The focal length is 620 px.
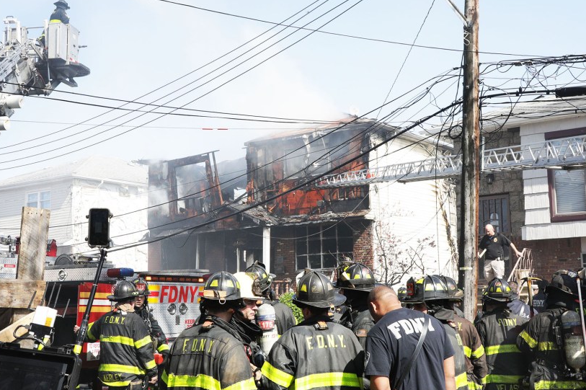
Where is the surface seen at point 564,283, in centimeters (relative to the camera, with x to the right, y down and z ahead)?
(284, 93, 639)

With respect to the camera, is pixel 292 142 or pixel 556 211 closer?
pixel 556 211

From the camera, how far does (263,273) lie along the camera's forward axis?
7.39m

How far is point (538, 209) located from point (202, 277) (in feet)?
42.3

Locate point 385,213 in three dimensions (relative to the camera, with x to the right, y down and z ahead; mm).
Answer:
(3597, 726, 23874)

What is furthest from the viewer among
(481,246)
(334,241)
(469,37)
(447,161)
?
(334,241)

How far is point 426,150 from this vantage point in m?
24.9

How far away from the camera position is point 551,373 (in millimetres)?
6146

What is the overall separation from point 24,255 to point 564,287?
16.9 feet

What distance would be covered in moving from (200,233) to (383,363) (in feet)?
82.3

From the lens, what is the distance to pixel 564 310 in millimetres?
6243

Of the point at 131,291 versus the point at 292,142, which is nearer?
the point at 131,291

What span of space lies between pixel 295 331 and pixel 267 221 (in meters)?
20.7

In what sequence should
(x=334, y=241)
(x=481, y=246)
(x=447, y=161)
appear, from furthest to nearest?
(x=334, y=241)
(x=447, y=161)
(x=481, y=246)

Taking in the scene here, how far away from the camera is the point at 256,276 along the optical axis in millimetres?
7032

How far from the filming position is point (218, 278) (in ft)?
14.5

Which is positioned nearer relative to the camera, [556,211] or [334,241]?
[556,211]

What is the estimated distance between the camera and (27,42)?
24.7 m

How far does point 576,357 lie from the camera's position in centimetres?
589

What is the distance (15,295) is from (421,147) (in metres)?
22.8

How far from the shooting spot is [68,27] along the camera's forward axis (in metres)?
26.1

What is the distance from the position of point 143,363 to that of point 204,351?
12.3ft

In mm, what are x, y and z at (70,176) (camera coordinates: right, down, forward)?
(-11725, -981, 33097)
